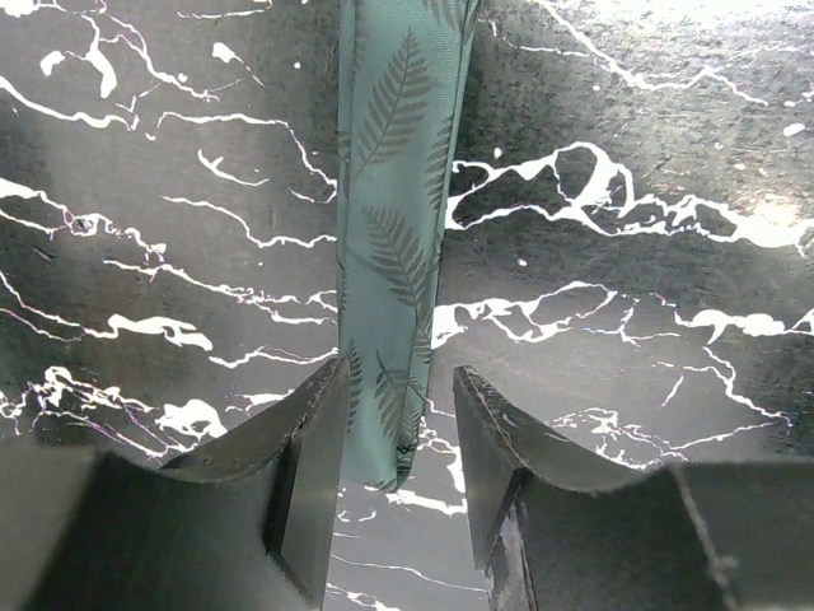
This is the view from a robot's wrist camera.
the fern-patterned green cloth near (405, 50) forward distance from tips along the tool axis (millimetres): 64
